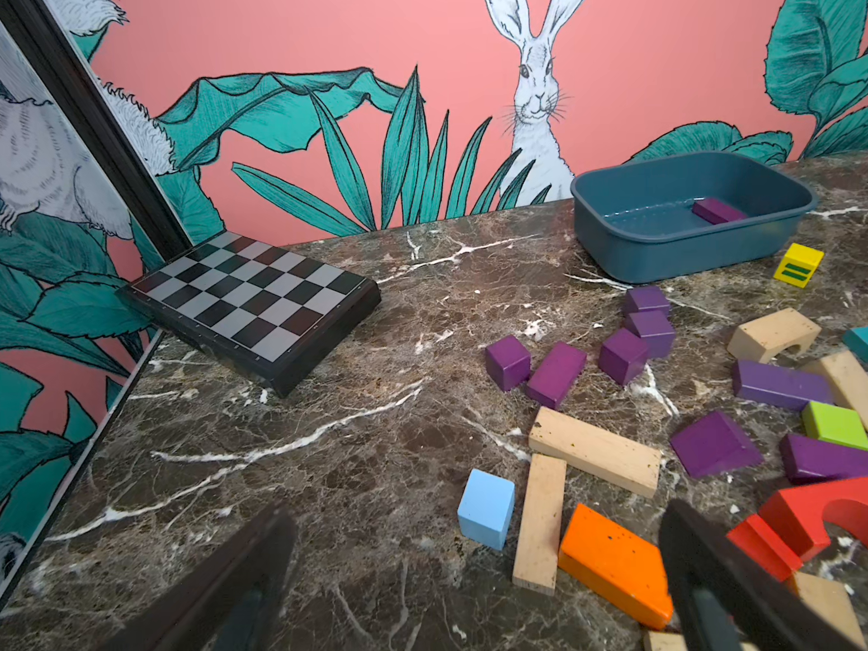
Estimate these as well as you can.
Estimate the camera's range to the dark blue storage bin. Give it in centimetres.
38.7 centimeters
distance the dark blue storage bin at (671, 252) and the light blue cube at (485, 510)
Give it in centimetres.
30.4 centimeters
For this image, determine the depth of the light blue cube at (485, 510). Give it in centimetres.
22.9 centimeters
